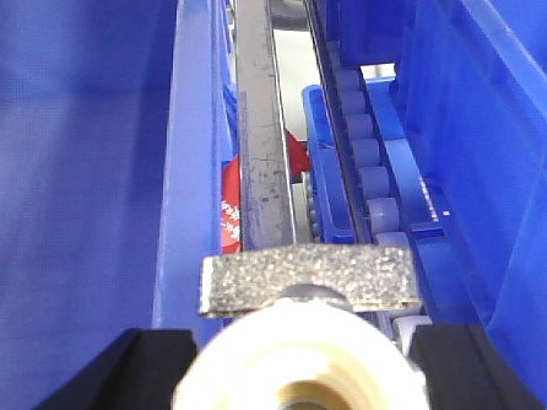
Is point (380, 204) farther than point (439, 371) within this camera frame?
Yes

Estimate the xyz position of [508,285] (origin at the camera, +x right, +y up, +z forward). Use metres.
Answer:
(0.128, -0.044, 0.327)

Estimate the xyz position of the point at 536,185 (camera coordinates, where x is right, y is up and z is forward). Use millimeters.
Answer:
(120, 9, 272)

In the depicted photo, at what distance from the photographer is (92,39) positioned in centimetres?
49.2

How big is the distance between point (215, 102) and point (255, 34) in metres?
0.231

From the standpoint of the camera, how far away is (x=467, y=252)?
38.8 centimetres

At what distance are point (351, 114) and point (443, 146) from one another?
0.483 feet

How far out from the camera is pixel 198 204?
19.9 centimetres

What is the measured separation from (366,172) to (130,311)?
0.744 feet

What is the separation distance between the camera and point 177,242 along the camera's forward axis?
0.185 m

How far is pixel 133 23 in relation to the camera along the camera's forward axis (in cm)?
48.6

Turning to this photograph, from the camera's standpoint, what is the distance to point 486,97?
1.059 ft

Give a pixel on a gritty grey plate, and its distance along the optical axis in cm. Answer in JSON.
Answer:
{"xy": [310, 282], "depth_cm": 10.8}

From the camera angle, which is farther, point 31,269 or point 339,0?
point 339,0

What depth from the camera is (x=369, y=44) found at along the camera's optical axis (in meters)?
0.554

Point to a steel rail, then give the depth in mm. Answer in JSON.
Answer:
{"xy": [260, 133], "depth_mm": 416}

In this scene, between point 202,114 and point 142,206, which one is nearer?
point 202,114

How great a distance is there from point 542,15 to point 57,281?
0.460m

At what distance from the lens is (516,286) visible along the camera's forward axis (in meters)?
0.314
